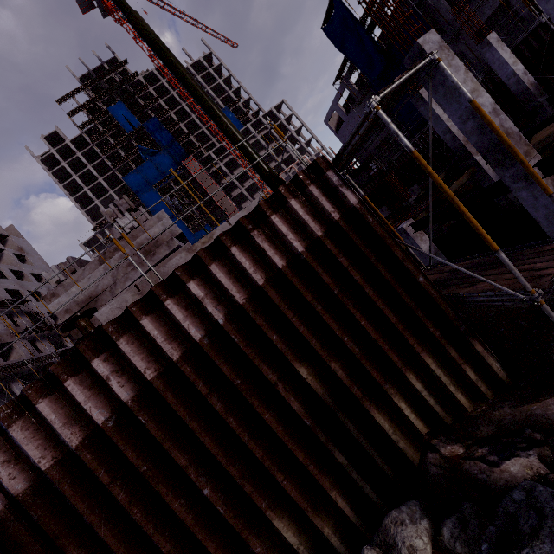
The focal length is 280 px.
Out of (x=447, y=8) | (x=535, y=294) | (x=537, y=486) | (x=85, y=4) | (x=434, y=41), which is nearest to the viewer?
(x=537, y=486)

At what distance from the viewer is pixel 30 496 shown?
4312mm

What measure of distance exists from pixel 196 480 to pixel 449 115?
999 centimetres

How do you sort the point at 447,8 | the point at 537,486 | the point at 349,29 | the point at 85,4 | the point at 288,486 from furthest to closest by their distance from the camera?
1. the point at 85,4
2. the point at 349,29
3. the point at 447,8
4. the point at 288,486
5. the point at 537,486

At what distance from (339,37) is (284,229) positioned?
113ft

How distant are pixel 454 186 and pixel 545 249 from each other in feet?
29.0

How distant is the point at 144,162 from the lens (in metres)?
66.8

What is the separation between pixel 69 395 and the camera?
4.59m

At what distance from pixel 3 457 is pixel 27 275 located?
164ft

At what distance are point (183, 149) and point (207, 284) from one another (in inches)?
2916

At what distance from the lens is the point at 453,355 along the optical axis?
5555 millimetres

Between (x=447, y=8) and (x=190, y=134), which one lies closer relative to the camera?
(x=447, y=8)

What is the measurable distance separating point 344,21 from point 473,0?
11480mm

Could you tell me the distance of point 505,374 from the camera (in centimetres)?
570

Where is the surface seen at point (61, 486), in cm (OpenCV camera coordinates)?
(-340, 331, 436)

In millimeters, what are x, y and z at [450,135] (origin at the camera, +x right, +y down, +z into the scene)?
(7964, -6494, 12711)

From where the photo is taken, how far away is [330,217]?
218 inches

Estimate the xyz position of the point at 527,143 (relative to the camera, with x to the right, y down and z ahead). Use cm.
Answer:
(617, -329, 682)

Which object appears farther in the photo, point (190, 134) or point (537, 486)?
point (190, 134)

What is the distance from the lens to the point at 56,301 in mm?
7512

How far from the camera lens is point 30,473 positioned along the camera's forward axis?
4.43 meters

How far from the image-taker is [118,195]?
69438mm

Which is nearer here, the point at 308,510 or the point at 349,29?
the point at 308,510
